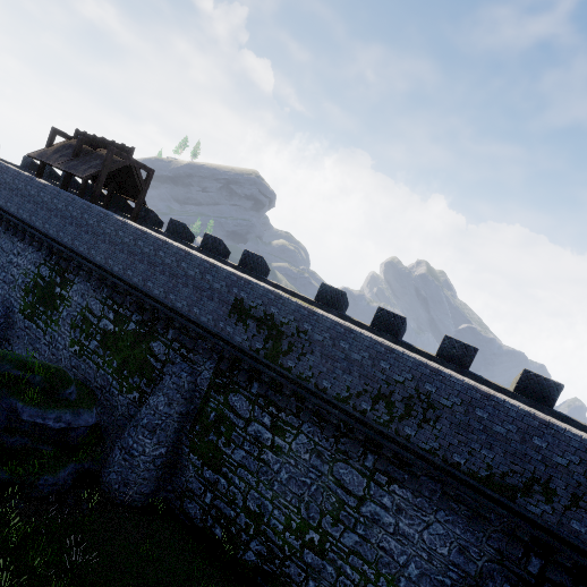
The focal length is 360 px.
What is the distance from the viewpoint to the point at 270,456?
13.4 metres

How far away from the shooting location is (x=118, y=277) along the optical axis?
17.5 metres

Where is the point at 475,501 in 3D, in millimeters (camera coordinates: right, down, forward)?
(5356, 6145, 10407)

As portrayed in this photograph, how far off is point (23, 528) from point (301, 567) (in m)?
9.33

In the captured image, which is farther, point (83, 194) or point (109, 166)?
point (83, 194)

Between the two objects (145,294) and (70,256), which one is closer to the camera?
(145,294)

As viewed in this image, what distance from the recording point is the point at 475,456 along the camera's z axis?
1014cm

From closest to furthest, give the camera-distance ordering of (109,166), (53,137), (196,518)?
(196,518)
(109,166)
(53,137)

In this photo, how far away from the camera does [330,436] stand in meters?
12.3

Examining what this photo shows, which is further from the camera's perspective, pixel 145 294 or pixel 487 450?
pixel 145 294

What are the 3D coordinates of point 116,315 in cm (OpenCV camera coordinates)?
(-883, 114, 1801)

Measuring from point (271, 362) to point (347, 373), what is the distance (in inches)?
116

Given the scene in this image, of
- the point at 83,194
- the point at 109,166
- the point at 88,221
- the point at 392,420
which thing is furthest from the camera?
the point at 83,194

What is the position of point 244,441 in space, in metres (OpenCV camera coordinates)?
(-1.94, 5.84, 13.99)

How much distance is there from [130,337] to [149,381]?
7.96ft

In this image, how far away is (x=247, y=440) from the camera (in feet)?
45.7

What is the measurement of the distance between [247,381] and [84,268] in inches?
444

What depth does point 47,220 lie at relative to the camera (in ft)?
67.8

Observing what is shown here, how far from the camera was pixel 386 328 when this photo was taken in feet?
52.2

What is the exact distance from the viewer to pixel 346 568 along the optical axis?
38.4 feet

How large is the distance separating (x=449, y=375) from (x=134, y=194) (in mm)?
21606

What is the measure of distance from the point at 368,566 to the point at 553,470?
6429 mm

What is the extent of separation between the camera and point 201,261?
15.4m
